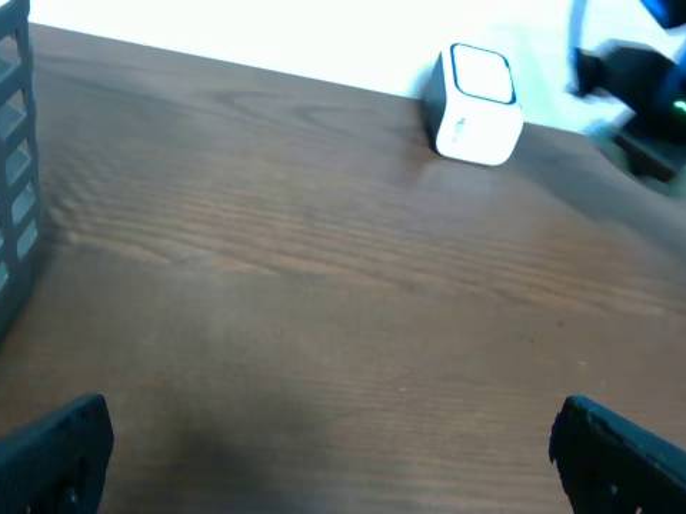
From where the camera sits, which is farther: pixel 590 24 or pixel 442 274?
pixel 590 24

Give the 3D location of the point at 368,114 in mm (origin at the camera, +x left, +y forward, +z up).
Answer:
(-28, 535, 164)

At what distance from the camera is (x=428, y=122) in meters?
0.56

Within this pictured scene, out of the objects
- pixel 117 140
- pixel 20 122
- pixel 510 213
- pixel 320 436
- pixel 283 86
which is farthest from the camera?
pixel 283 86

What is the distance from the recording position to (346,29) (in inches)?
21.05

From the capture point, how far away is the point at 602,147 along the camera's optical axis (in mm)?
425

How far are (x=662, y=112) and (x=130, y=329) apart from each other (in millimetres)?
417

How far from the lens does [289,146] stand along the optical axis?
0.44 metres

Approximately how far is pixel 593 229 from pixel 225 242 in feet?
1.23

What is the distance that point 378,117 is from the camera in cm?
53.5

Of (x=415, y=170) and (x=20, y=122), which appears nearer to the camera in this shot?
(x=20, y=122)

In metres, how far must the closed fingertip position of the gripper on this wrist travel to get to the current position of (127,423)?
0.17

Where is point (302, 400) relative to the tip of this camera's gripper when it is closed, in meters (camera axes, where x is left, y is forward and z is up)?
(0.019, 0.160, -0.045)

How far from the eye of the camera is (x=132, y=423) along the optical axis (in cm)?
22.2

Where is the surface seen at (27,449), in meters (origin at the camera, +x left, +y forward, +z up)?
(0.048, 0.068, -0.029)

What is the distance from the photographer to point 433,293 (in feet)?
1.14

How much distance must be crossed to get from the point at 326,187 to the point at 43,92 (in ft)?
0.87

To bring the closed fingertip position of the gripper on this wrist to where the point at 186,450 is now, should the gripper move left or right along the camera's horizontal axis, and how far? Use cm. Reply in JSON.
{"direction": "left", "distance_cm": 7.2}

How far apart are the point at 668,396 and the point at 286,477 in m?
0.28

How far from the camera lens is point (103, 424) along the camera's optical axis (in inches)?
3.59

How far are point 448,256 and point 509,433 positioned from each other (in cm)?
15.1

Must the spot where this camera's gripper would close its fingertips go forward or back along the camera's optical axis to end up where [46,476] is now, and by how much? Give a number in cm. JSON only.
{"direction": "back", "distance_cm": 2.2}

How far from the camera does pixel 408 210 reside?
0.42 m

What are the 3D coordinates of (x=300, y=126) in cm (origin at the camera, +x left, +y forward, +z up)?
(4.4, 47.5, 13.4)

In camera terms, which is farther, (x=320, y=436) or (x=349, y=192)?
(x=349, y=192)

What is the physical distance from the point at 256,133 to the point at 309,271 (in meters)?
0.18

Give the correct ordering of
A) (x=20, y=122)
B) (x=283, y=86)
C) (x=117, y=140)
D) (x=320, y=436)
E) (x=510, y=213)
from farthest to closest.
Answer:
(x=283, y=86) > (x=510, y=213) > (x=117, y=140) > (x=320, y=436) > (x=20, y=122)
